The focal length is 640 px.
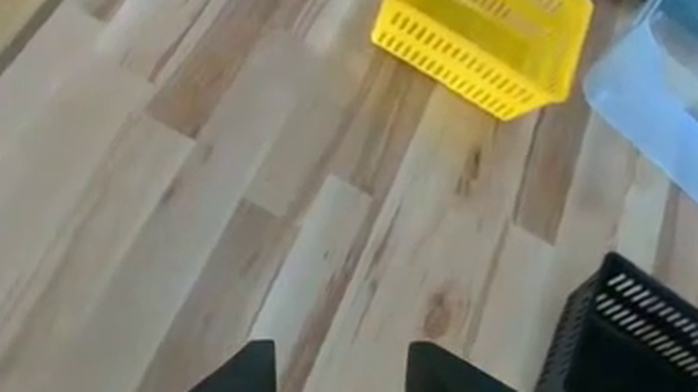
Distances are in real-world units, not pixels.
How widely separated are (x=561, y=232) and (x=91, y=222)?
344 millimetres

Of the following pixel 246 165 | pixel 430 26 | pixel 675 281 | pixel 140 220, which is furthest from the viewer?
pixel 675 281

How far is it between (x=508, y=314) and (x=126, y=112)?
0.969 ft

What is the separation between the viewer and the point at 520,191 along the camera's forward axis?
503 millimetres

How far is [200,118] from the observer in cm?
42.6

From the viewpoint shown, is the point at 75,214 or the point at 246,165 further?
the point at 246,165

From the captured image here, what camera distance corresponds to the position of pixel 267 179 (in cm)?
42.7

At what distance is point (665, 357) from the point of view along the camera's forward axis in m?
0.482

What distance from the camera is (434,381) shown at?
88mm

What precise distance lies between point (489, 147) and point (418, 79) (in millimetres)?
76

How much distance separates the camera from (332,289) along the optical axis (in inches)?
16.21

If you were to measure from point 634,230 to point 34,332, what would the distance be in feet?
1.481

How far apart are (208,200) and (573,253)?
0.918 ft

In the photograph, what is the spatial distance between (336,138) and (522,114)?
16.9 cm

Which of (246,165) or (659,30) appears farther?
(659,30)

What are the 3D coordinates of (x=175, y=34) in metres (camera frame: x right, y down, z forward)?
(-0.121, -0.112, 0.446)

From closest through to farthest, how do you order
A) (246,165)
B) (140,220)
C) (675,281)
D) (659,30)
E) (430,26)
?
(140,220) < (246,165) < (430,26) < (675,281) < (659,30)

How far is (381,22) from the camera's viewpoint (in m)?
0.487

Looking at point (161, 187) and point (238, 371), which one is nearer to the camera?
point (238, 371)

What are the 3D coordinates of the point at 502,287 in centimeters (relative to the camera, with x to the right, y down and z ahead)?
(10.9, 6.6, 46.2)

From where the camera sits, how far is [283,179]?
0.431 meters

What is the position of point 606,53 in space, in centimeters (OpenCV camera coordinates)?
(21.2, -11.6, 55.9)

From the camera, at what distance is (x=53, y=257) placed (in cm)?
35.4
